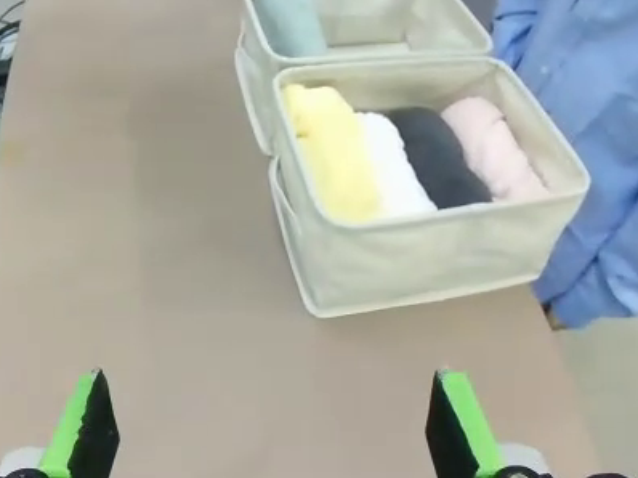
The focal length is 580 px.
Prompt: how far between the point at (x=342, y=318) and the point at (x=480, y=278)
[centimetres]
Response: 15.1 cm.

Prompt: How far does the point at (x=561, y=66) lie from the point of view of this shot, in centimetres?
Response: 70.7 cm.

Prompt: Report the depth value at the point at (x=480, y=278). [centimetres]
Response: 59.5 cm.

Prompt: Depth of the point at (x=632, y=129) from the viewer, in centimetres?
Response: 63.7 cm.

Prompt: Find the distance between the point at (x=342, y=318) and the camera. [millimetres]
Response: 581 mm.

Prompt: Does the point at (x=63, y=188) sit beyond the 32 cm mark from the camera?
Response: Yes.

